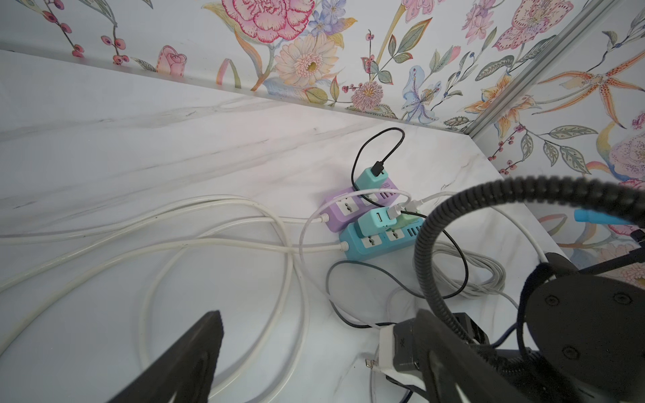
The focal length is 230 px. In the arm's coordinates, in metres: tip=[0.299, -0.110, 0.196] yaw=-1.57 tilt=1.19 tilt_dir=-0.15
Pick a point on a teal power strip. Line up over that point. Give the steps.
Teal power strip: at (370, 247)
Going straight down, the gripper lands at: (257, 366)
Offset right in the image ~ 0.133 m
Offset up in the image ~ 0.133 m
Image right, in the arm's axes = (cos(yaw), sin(yaw)) = (cos(-1.57), sin(-1.57)) = (0.001, -1.000)
Image up, in the arm's axes = (-sin(yaw), cos(yaw)) = (1.000, 0.001)
Move = offset right * image right + offset up * image up = 0.133 * (0.001, -1.000) + 0.133 * (1.000, 0.001) = (0.133, -0.133) m
Goal = tip + move = (0.299, -0.110) + (0.133, -0.133) = (0.432, -0.243) m
Distance to move = sqrt(0.133**2 + (-0.133)**2) = 0.188 m
Already lined up (within 0.02 m)? 0.188 >= 0.02, so no
